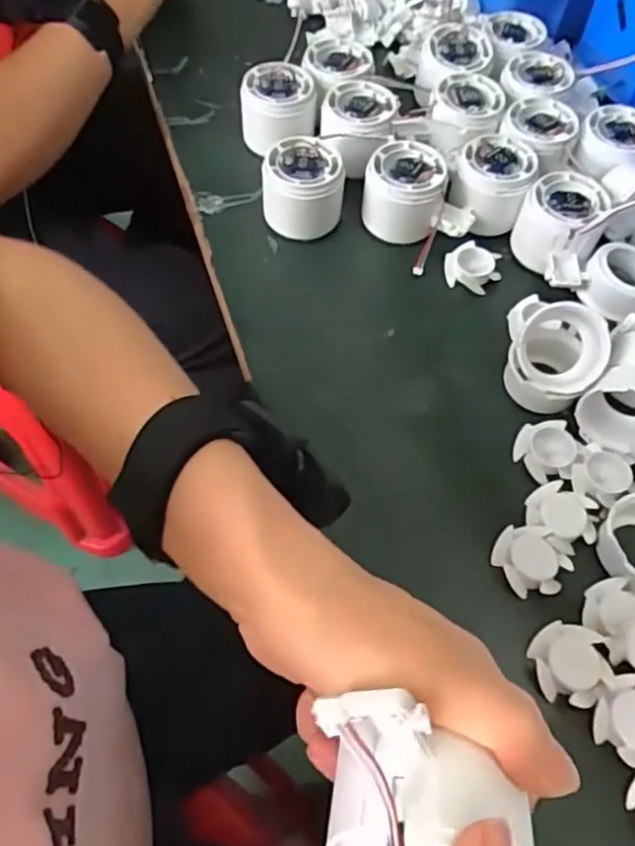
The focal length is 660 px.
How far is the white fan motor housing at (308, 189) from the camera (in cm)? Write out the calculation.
Edge pixels: (303, 136), (303, 241)
Physical size ≈ 7.8 cm
Apparent size = 241 - 136 = 105 px
Depth = focal length * physical size / apparent size = 660 * 7.8 / 105 = 49.0 cm
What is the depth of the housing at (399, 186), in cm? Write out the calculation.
Edge pixels: (404, 140), (404, 245)
Physical size ≈ 7.8 cm
Apparent size = 245 - 140 = 105 px
Depth = focal length * physical size / apparent size = 660 * 7.8 / 105 = 49.0 cm
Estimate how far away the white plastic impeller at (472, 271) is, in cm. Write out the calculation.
Edge pixels: (444, 275), (500, 275)
Physical size ≈ 4.2 cm
Apparent size = 500 - 444 = 56 px
Depth = focal length * physical size / apparent size = 660 * 4.2 / 56 = 49.5 cm
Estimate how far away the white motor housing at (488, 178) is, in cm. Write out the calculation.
Edge pixels: (494, 133), (494, 236)
Physical size ≈ 7.7 cm
Apparent size = 236 - 133 = 103 px
Depth = focal length * physical size / apparent size = 660 * 7.7 / 103 = 49.3 cm
